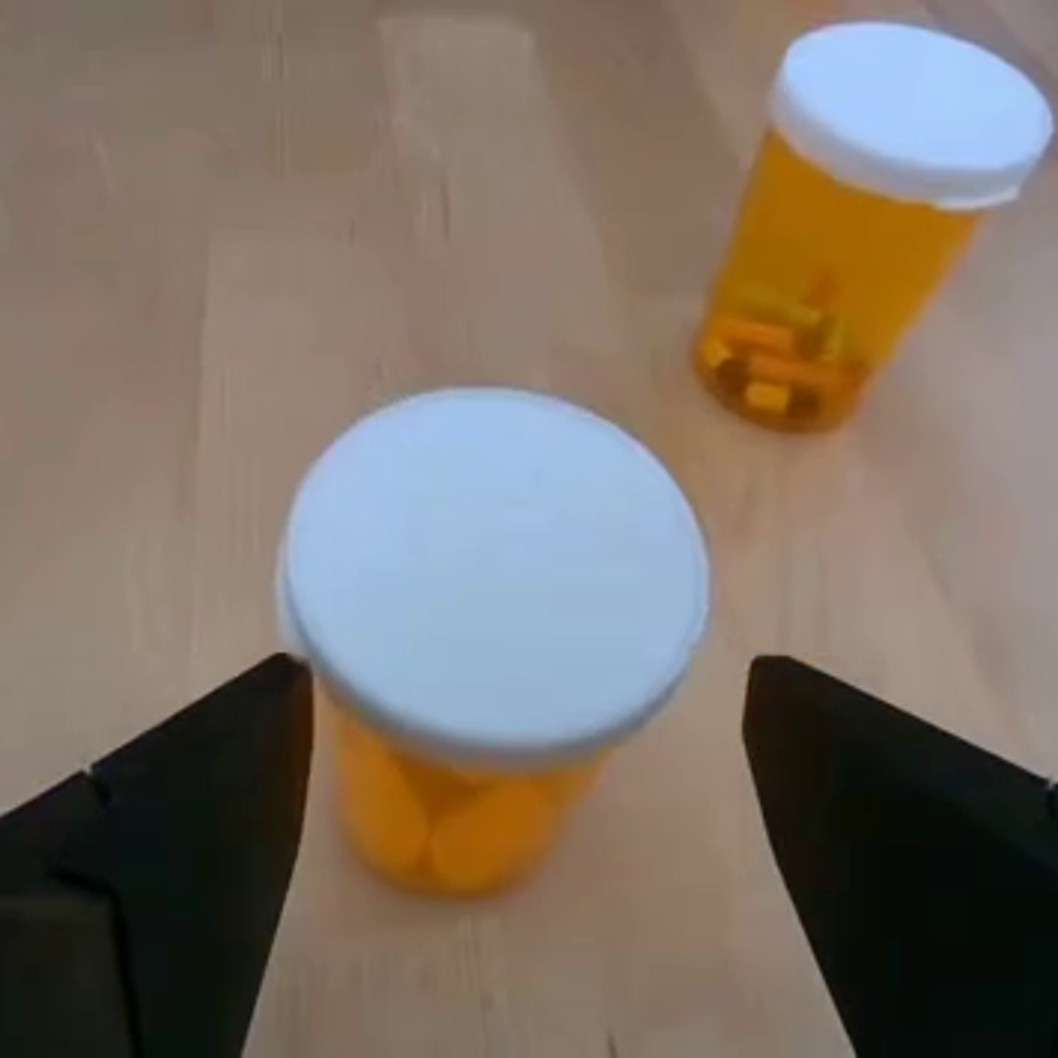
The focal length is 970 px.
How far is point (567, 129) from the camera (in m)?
0.27
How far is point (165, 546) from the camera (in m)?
0.18
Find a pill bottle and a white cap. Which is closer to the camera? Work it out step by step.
Pill bottle: at (913, 123), depth: about 15.7 cm
White cap: at (496, 567), depth: about 9.9 cm
Depths: 9.9 < 15.7
Closer: white cap
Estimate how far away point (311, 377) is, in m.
0.20
